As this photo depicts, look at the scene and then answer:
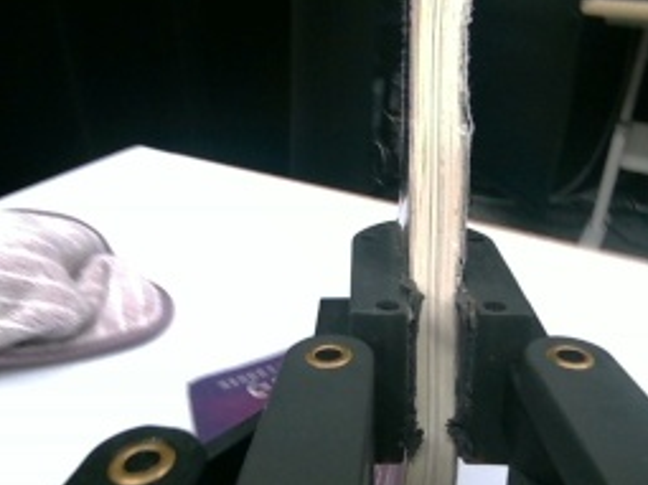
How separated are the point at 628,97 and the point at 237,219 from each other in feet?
4.848

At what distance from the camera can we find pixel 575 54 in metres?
1.409

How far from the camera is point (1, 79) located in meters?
1.142

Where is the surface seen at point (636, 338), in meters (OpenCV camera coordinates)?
(0.201, 0.062, 0.336)

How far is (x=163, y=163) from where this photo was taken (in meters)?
0.607

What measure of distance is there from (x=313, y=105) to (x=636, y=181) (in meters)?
1.197

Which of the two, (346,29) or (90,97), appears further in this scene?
(346,29)

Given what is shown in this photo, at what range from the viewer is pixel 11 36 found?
1140mm

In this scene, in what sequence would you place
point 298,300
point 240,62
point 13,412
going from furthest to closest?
point 240,62, point 298,300, point 13,412

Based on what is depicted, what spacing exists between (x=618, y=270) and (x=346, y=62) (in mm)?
1292

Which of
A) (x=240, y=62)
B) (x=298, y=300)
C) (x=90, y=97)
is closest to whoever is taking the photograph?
(x=298, y=300)

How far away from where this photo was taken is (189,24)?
55.72 inches

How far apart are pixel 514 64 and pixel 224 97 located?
2.723 feet

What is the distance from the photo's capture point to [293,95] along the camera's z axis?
1552 mm

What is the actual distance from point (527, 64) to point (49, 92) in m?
1.213

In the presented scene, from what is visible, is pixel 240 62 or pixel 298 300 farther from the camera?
pixel 240 62

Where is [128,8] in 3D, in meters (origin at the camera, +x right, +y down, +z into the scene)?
(-0.454, -0.547, 1.339)

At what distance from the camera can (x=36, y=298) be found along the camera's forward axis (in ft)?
1.043

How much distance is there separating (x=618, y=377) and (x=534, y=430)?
0.012m

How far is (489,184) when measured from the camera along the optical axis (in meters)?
1.789

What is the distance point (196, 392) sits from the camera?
0.978 ft

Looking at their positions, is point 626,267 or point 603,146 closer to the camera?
point 626,267

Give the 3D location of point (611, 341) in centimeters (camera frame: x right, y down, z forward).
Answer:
(18.2, 6.3, 33.3)
